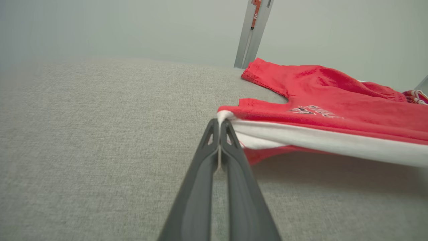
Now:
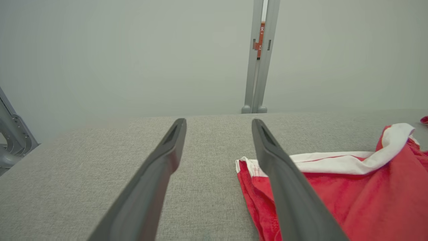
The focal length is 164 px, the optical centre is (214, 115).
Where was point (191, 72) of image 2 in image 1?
[181, 20]
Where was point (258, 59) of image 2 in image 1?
[255, 17]
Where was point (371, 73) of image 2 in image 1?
[360, 51]
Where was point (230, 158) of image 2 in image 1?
[217, 98]
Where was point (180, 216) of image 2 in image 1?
[161, 139]
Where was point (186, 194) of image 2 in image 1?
[168, 123]
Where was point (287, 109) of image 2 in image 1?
hidden
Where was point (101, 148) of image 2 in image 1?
[73, 75]
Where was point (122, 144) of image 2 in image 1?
[98, 74]
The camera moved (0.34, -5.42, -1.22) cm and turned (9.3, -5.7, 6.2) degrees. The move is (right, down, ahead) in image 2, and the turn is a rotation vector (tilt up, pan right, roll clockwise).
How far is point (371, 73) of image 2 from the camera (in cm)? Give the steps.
Match in image 1: (360, 51)
Lens distortion: too large to triangulate
Depth by eye ≈ 64.6 cm
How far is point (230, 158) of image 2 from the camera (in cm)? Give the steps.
Match in image 1: (217, 98)
Lens distortion: small
Without the rotation = (217, 98) rotated by (-9.3, 5.7, -6.2) degrees = (233, 124)
Parallax in y = 124 − 158 = -34 px
Pixels from centre = 124 − 115 = 9 px
Depth = (focal length × move down − pixels from centre × move ahead) / parallax = (164 × (-5.42) − 9 × (-1.22)) / (-34) = (-888.88 − (-10.98)) / (-34) = -877.9 / (-34) = 25.8 cm
